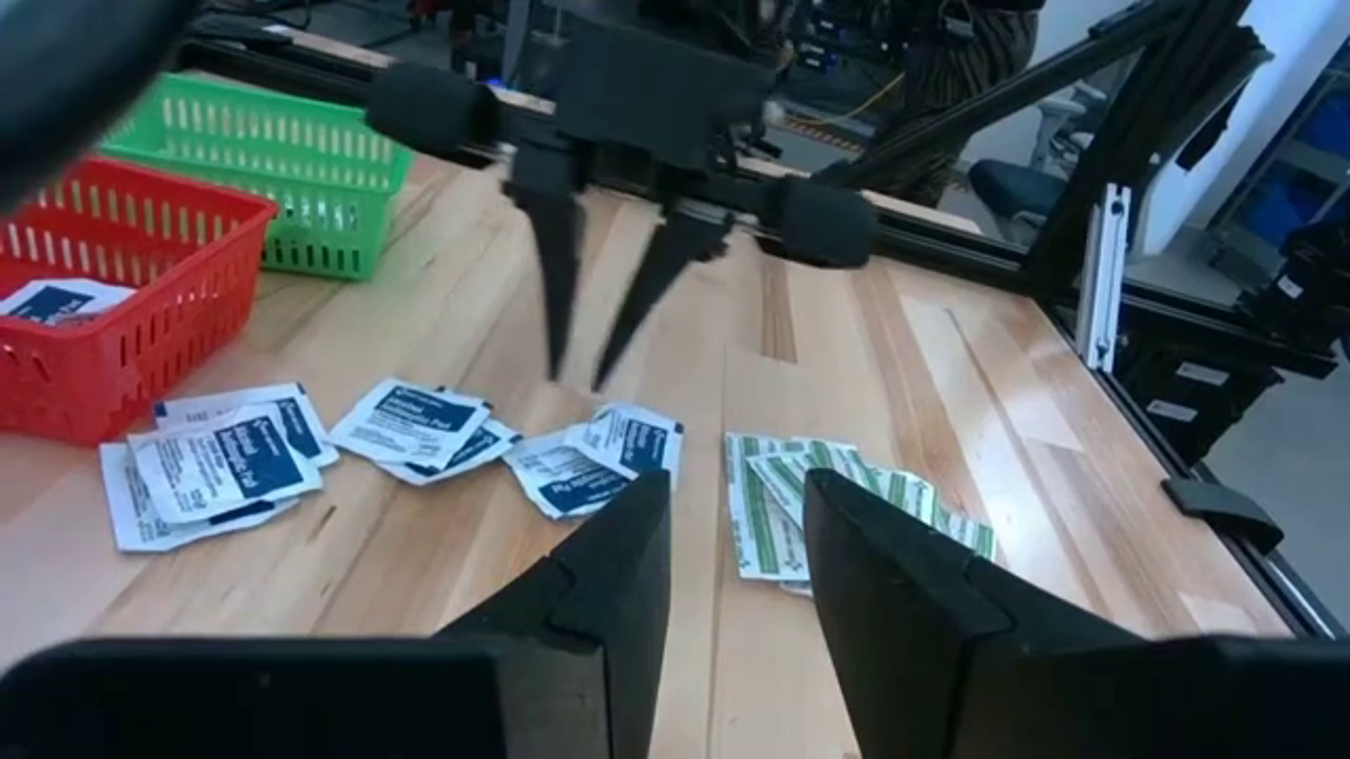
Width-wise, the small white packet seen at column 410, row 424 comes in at 1.9 inches.
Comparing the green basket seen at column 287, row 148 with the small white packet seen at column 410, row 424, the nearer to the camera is the small white packet.
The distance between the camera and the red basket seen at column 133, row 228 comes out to 11.3 inches.
